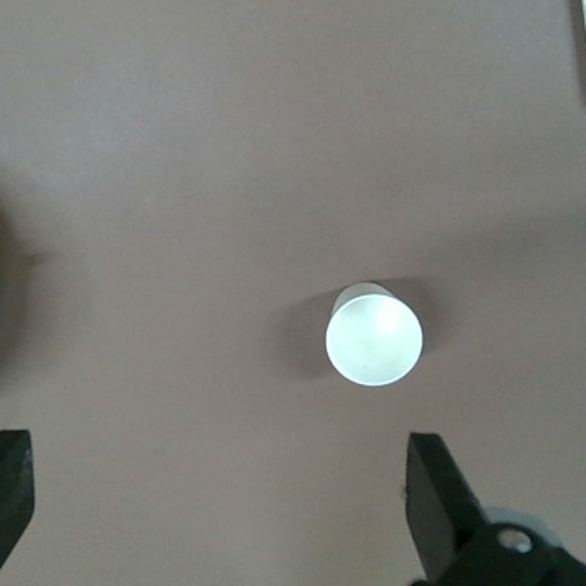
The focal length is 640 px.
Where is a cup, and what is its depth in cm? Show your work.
Location: (373, 330)
Endpoints: (332, 316), (417, 359)
Size in the image = √((417 − 332)² + (359 − 316)²) = 95 px
Actual size ≈ 7.6 cm
Distance = focal length × actual size ÷ size in the image = 640 × 7.6 ÷ 95 = 51.2 cm
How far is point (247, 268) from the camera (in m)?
0.60
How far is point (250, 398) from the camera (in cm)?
61.7
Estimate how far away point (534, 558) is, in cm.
10.0
